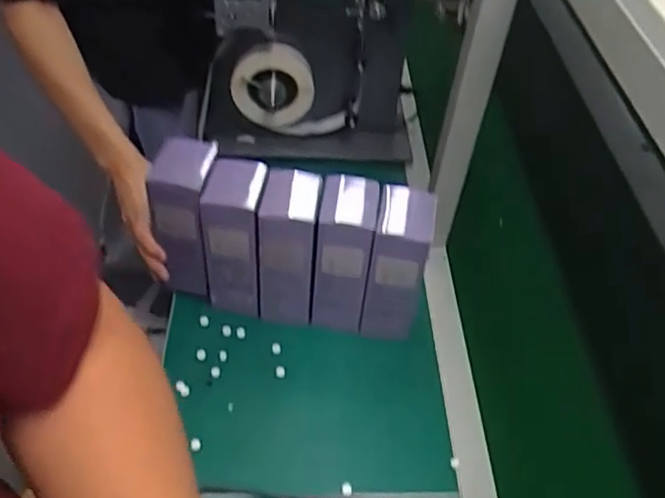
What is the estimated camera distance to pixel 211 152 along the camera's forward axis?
2.580 ft

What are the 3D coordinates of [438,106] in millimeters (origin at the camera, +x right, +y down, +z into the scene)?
(187, -251, 1144)

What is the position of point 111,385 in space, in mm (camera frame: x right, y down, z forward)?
(-144, 89, 429)

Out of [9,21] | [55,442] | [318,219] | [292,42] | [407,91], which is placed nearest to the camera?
[55,442]

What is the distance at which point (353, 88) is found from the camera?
3.349 feet

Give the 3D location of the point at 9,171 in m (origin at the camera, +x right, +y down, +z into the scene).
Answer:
(-0.191, -0.046, 0.390)

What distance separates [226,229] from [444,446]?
0.354 metres

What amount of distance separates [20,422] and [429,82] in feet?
2.865

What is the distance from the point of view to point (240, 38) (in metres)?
1.024

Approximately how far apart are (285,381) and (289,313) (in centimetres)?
8.5

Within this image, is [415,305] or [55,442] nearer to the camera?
[55,442]

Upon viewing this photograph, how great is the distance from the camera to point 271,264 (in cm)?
76.5

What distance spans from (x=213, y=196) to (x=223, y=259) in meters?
0.077

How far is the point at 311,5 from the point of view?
0.965 metres

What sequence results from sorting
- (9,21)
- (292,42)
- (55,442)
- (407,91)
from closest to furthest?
(55,442) → (9,21) → (292,42) → (407,91)

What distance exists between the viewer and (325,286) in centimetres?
79.7

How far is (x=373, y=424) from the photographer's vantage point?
2.531 ft

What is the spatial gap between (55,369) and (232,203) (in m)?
0.392

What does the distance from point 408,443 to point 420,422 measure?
1.11 inches

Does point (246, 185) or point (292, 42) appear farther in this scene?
point (292, 42)

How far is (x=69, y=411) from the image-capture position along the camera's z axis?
16.37 inches

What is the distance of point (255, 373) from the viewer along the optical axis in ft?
2.664

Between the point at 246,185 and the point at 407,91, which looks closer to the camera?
the point at 246,185
